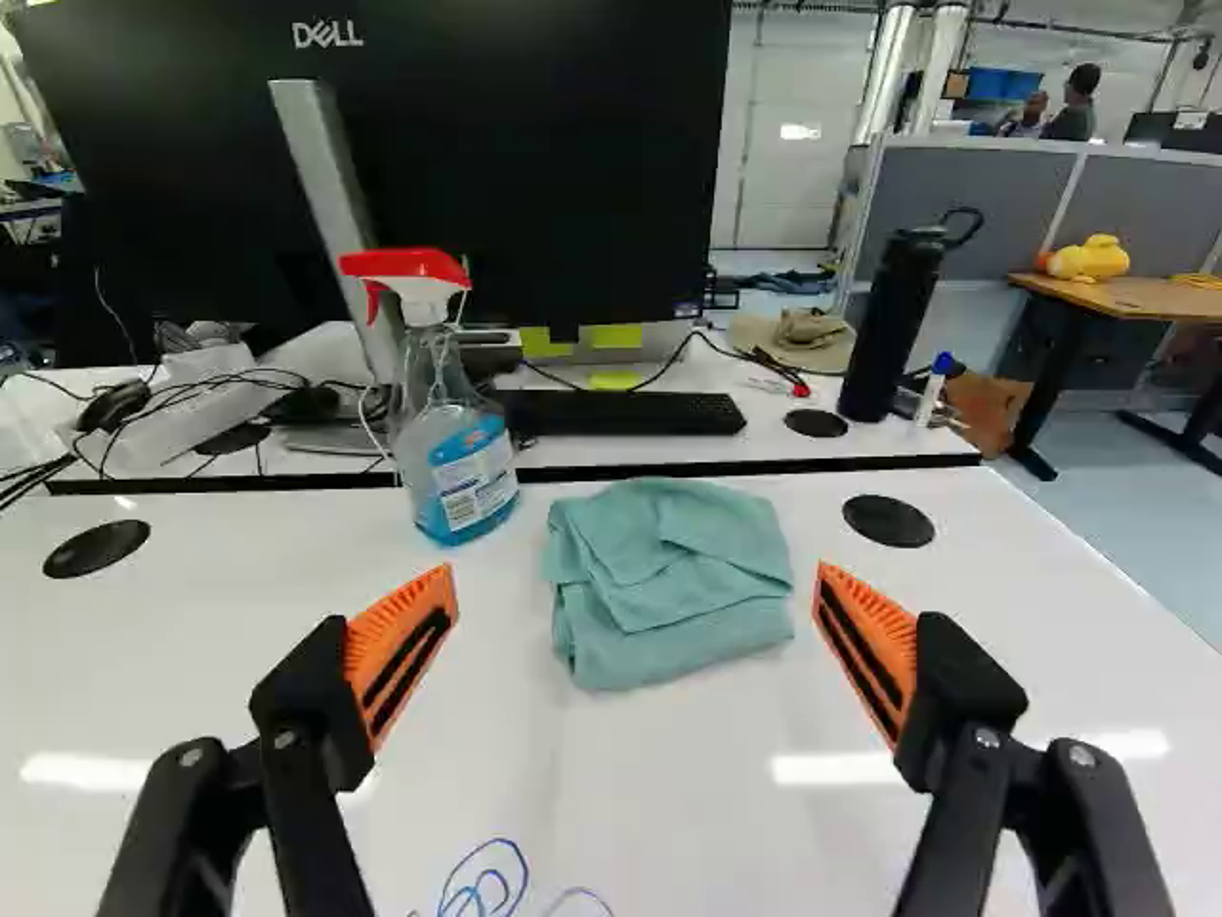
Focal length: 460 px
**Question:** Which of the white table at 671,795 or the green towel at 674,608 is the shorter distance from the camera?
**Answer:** white table

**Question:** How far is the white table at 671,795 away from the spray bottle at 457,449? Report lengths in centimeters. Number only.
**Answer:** 32.0

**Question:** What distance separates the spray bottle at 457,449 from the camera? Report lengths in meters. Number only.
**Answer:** 0.421

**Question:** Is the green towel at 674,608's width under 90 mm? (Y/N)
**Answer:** N.

